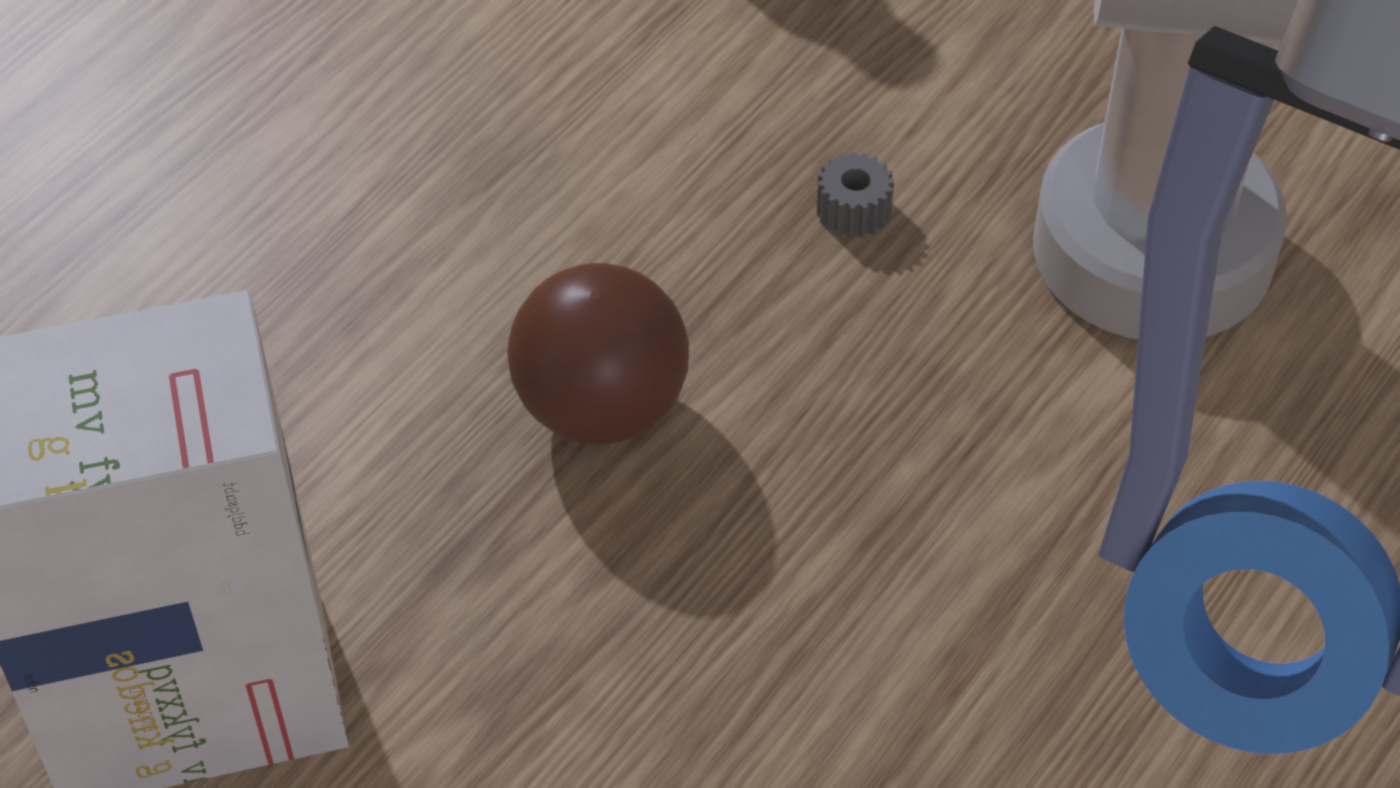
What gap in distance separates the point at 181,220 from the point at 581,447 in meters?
0.200

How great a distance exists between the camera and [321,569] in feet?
2.873

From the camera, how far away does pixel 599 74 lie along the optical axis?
1.030 m

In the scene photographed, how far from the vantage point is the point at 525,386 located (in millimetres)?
876

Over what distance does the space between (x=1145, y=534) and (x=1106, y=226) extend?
1.280 ft

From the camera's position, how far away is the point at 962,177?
0.993 metres

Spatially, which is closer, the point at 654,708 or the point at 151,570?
the point at 151,570

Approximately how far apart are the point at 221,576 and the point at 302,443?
0.178 meters

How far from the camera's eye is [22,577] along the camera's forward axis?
712mm

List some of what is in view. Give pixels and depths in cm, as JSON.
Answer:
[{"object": "gear", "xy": [854, 195], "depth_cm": 96.2}]

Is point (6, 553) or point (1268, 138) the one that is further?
point (1268, 138)

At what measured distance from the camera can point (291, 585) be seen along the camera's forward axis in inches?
29.47

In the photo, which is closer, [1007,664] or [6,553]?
[6,553]

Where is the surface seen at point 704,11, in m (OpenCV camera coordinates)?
(0.002, -0.166, 1.053)

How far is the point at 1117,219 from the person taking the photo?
3.028ft

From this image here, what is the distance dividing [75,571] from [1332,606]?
0.369 meters

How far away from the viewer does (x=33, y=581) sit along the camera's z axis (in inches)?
28.14

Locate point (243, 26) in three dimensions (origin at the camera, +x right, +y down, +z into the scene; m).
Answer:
(-0.197, -0.158, 1.048)
